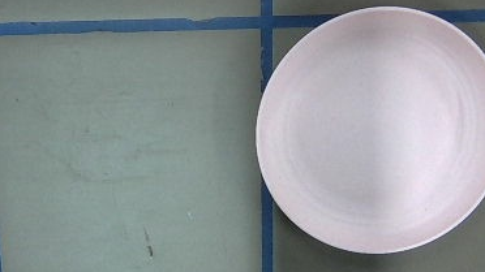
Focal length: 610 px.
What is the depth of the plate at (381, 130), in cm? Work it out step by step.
Physical span: about 19.7 cm
Edge pixels: (292, 219), (471, 40)
Span in pixels = sqrt((471 - 292)^2 + (219 - 40)^2) = 253 px
Depth = focal length * physical span / span in pixels = 610 * 19.7 / 253 = 47.5 cm
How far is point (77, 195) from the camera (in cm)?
52.3
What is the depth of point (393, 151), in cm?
50.7
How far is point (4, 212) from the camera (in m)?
0.527
